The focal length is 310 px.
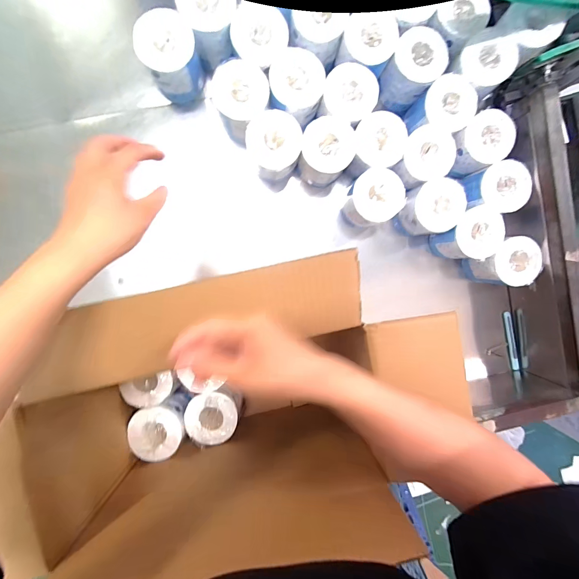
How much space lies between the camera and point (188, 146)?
675 millimetres

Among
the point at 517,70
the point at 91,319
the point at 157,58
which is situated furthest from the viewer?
the point at 517,70

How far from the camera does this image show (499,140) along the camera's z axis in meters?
0.588

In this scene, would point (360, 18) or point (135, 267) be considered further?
point (135, 267)

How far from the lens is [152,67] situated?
21.06 inches

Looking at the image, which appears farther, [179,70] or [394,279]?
[394,279]

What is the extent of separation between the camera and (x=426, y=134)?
1.882ft

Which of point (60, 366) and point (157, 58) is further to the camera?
point (157, 58)

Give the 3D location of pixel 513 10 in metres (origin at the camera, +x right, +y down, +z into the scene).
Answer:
(0.405, -0.506, 0.562)

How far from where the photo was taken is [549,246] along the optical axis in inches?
23.75

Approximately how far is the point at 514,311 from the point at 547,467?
1.711 metres

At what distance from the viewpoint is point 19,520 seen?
0.326m

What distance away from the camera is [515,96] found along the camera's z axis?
2.266 ft

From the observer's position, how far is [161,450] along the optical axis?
558 mm

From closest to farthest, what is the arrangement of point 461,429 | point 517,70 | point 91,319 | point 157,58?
point 461,429, point 91,319, point 157,58, point 517,70

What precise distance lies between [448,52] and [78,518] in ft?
3.145

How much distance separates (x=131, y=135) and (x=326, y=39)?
428 mm

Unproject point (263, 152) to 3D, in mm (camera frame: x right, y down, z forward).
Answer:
(-46, -248, 561)

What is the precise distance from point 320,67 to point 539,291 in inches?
24.31

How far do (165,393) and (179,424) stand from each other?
62 mm

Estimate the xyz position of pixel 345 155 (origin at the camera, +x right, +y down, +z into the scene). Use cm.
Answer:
(10.3, -24.5, 56.6)

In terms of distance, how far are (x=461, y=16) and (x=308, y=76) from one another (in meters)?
0.313

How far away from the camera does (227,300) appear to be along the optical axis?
30.6 centimetres
